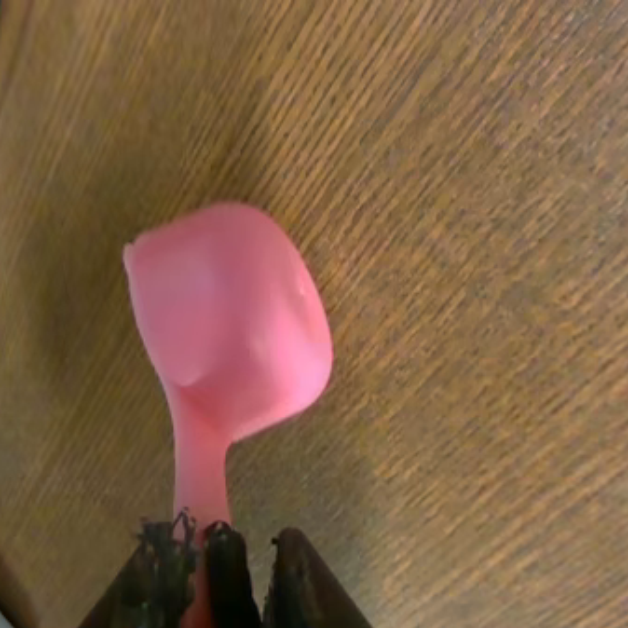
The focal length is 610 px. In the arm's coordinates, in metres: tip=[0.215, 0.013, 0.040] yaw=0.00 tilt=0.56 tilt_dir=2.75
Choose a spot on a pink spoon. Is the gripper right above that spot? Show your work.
Pink spoon: at (230, 315)
Where the gripper would land: (352, 440)
Gap right in the picture ≈ -0.020 m
Gap up in the picture ≈ 0.031 m
Picture right, in the arm's axes = (cos(yaw), sin(yaw)) = (cos(0.00), sin(0.00)) = (1.000, 0.000)
Picture up, in the arm's axes = (-sin(yaw), cos(yaw)) = (0.000, 1.000)
Move = gap right × picture right + gap up × picture up = -0.020 × (1.000, 0.000) + 0.031 × (0.000, 1.000) = (-0.020, 0.031) m
Target = tip + move = (0.215, 0.013) + (-0.020, 0.031) = (0.195, 0.044) m
Length of the move = √((-0.020)² + 0.031²) = 0.037 m
Lined up (within 0.02 m)? 0.037 ≥ 0.02, so no
